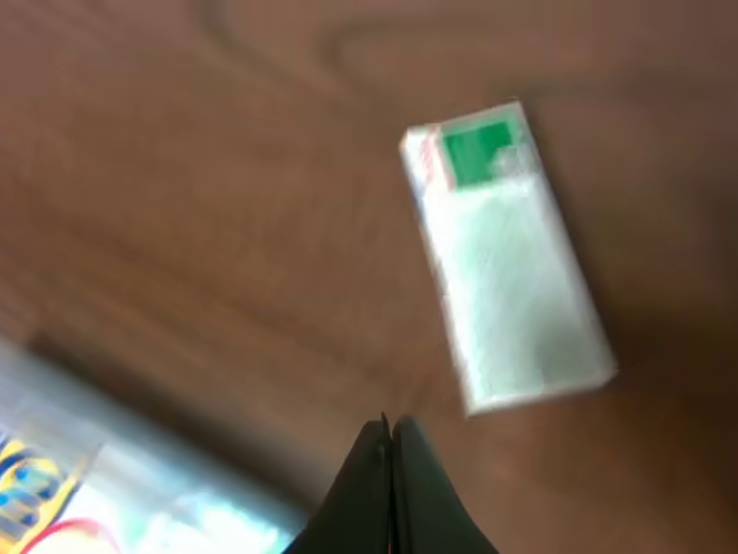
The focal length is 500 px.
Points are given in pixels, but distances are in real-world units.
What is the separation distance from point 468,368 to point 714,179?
0.14 metres

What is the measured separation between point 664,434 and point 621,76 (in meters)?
0.17

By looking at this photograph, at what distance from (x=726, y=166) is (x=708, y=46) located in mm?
66

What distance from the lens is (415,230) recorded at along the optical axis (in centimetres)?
23.3

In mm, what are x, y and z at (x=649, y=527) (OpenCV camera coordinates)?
(105, 93, 180)

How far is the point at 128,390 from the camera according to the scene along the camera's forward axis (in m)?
0.23

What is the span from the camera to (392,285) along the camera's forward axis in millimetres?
227

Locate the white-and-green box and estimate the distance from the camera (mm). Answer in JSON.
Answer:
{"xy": [509, 262], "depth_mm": 191}

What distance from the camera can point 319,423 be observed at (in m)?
0.21

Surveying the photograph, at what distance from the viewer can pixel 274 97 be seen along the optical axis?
0.27m

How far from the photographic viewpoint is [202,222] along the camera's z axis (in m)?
0.26

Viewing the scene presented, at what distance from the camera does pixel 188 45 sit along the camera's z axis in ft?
0.96

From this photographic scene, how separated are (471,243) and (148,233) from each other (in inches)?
6.51

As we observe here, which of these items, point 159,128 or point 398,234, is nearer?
point 398,234

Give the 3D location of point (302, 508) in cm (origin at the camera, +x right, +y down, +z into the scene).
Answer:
(-2.7, 9.4, 20.4)

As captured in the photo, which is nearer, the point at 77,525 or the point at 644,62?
the point at 77,525

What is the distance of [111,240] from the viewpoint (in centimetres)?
26.1
